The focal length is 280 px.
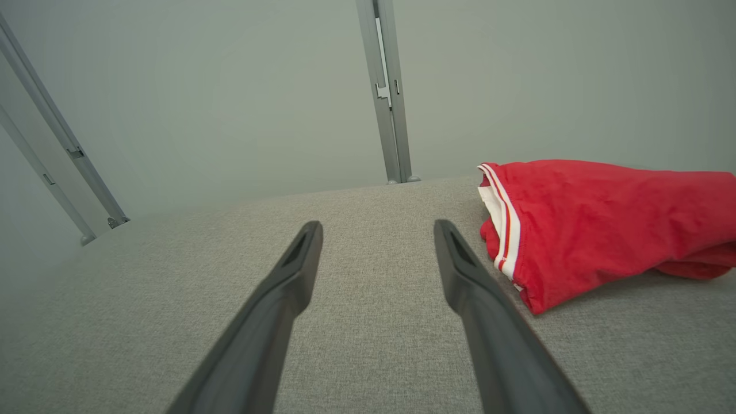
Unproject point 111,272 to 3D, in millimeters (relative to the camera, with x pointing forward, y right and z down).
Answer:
(379, -356, 94)

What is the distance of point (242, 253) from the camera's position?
360 mm

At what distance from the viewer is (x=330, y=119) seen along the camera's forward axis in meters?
0.683

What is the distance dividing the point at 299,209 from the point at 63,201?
2.617ft

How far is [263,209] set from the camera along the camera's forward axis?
0.471 meters

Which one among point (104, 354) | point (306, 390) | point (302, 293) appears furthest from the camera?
point (104, 354)

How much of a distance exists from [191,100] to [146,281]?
1.670 feet

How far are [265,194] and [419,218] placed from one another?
0.573 m

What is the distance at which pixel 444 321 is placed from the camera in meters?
0.226

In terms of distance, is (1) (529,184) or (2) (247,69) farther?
(2) (247,69)

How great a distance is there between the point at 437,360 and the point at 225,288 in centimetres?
23.1

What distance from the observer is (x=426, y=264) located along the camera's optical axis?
11.07 inches

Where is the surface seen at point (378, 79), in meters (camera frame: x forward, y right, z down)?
(0.633, 0.023, -0.283)

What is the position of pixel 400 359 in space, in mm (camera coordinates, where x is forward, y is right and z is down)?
(208, 24, 114)

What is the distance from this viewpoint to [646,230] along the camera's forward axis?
0.213 meters

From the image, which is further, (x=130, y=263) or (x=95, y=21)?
(x=95, y=21)

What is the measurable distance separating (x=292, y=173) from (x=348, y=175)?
0.491 ft

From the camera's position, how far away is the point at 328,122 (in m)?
0.688

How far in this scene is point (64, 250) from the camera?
2.381ft

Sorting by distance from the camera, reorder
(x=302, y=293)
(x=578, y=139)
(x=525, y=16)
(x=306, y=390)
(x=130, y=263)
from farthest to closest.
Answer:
1. (x=578, y=139)
2. (x=525, y=16)
3. (x=130, y=263)
4. (x=306, y=390)
5. (x=302, y=293)

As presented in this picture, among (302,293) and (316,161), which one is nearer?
(302,293)

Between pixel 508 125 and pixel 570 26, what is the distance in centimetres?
21.1

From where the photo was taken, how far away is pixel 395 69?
2.029 feet
